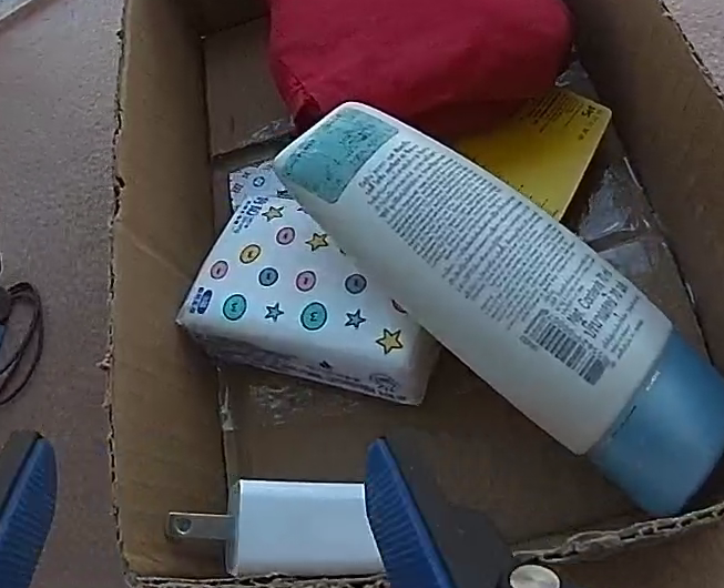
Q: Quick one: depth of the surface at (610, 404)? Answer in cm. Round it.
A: Somewhere near 15 cm.
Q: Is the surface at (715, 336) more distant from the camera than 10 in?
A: no
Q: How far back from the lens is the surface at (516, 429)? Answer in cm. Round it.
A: It's 19 cm away.
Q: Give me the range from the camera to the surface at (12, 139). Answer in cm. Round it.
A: It's 32 cm away.
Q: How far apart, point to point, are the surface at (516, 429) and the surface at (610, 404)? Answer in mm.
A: ~45 mm
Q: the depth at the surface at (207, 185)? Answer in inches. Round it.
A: Roughly 10 in.
